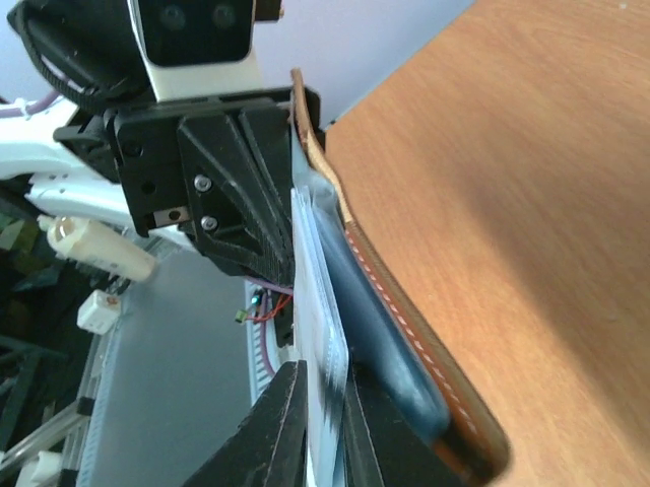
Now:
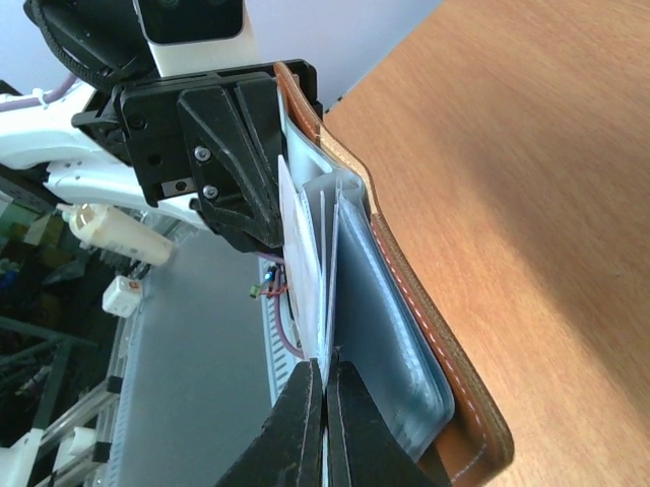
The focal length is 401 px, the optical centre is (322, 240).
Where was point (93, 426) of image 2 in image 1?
[60, 450]
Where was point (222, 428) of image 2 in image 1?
[201, 459]
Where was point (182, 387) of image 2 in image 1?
[159, 412]
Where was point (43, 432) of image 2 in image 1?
[3, 455]
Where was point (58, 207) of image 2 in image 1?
[39, 219]
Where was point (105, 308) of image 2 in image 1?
[79, 324]
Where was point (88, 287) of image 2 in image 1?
[61, 296]
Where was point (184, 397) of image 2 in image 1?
[160, 423]
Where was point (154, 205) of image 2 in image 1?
[144, 234]
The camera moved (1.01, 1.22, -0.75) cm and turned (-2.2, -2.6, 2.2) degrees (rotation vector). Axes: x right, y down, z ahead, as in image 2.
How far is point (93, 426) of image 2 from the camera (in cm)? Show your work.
Same point in image 1: (60, 450)
Lens distortion: small
With the camera's turn undone = (60, 450) rotated by (2.2, 2.6, -2.2) degrees = (97, 434)
Shift in y = 434 - 426 = 8 px, too small to triangulate
Estimated depth ≈ 73.4 cm
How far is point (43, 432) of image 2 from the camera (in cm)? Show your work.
Same point in image 1: (3, 455)
Lens distortion: small
With the camera's turn undone = (3, 455) rotated by (2.2, 2.6, -2.2) degrees = (45, 440)
Shift in y = 440 - 432 = 8 px, too small to triangulate
Estimated depth ≈ 81.7 cm
